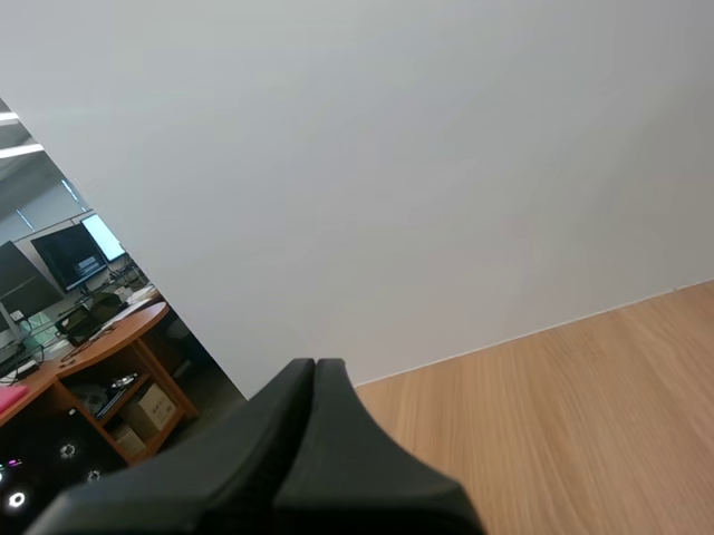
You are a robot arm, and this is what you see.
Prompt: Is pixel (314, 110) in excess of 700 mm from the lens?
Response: no

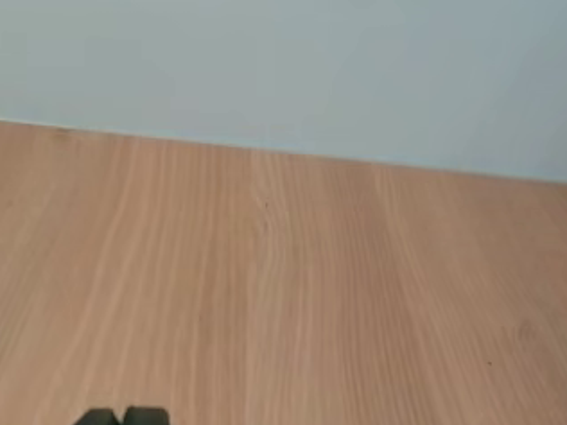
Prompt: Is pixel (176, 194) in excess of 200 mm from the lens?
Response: yes

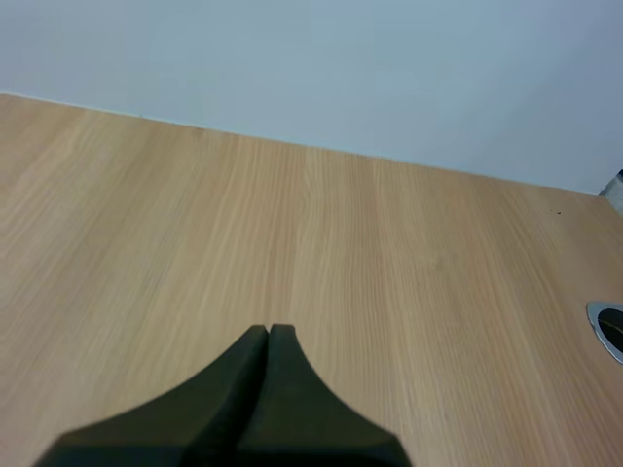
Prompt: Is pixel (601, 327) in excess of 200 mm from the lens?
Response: yes

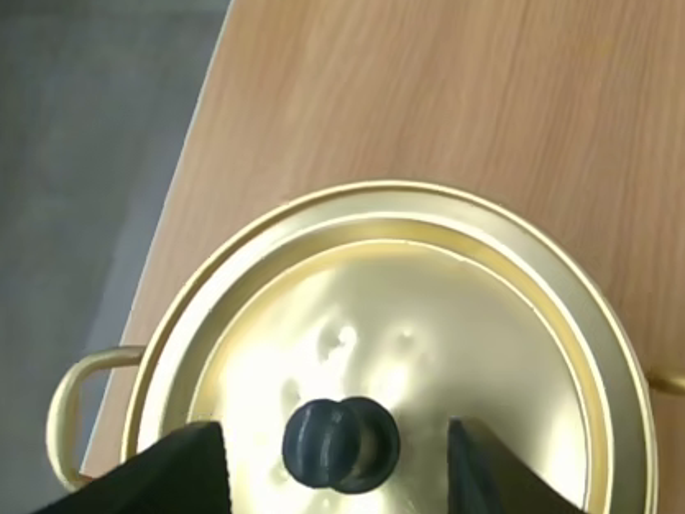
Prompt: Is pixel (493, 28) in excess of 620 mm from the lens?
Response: no

